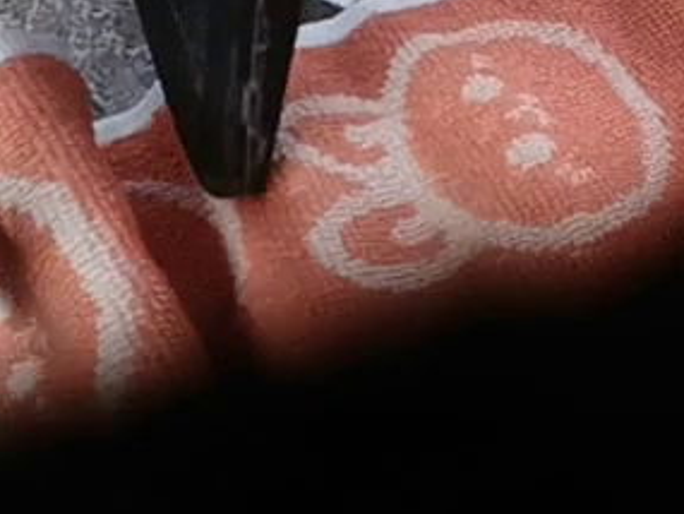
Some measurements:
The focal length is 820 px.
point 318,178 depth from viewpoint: 12.9 centimetres
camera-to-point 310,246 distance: 12.3 centimetres
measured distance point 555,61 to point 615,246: 3.6 centimetres
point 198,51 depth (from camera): 11.9 centimetres
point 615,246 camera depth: 11.9 centimetres
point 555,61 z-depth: 13.6 centimetres
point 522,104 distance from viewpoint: 13.2 centimetres
